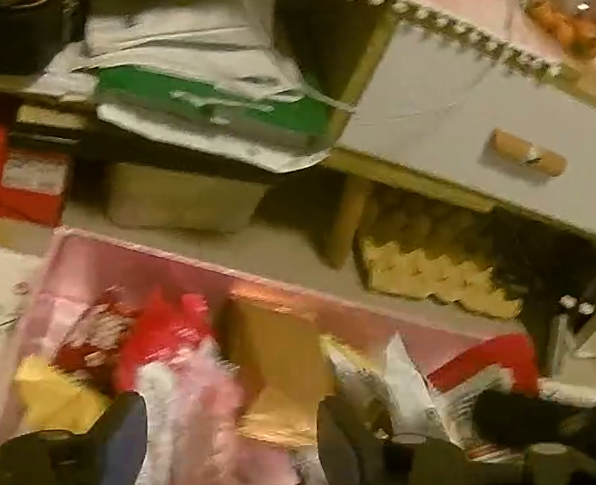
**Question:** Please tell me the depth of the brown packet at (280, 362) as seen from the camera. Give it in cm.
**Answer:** 24.2 cm.

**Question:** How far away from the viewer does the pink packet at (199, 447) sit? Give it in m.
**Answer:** 0.194 m.

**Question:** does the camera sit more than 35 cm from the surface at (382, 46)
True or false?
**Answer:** True.

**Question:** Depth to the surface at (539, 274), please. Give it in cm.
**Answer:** 99.6 cm.

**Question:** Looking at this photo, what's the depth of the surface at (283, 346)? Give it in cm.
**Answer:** 25.2 cm.

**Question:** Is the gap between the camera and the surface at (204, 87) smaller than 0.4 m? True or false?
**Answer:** False.

